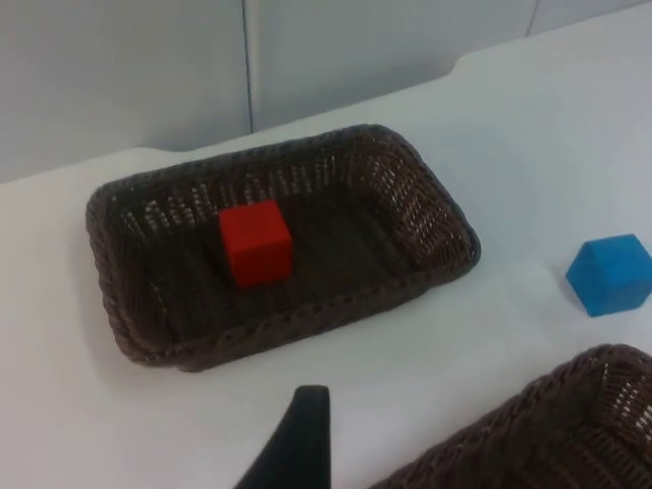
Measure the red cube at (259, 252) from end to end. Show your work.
Real size: about 6.5 cm
Endpoints: (249, 205), (266, 281)
Apparent size = sqrt((266 - 249)^2 + (281 - 205)^2) = 78 px
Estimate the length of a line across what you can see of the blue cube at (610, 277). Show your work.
Real size: about 6.6 cm
Endpoints: (603, 238), (617, 311)
Apparent size = sqrt((617 - 603)^2 + (311 - 238)^2) = 74 px
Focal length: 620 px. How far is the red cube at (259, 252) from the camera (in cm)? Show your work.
Depth = focal length * real size / apparent size = 620 * 6.5 / 78 = 51.7 cm
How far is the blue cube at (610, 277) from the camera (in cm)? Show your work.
Depth = focal length * real size / apparent size = 620 * 6.6 / 74 = 55.3 cm
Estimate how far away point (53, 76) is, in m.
0.562
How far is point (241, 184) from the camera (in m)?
0.566
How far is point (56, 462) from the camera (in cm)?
44.5
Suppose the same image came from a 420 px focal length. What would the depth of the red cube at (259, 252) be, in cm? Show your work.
Depth = focal length * real size / apparent size = 420 * 6.5 / 78 = 35.0 cm
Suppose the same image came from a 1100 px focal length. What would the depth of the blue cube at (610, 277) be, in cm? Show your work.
Depth = focal length * real size / apparent size = 1100 * 6.6 / 74 = 98.1 cm
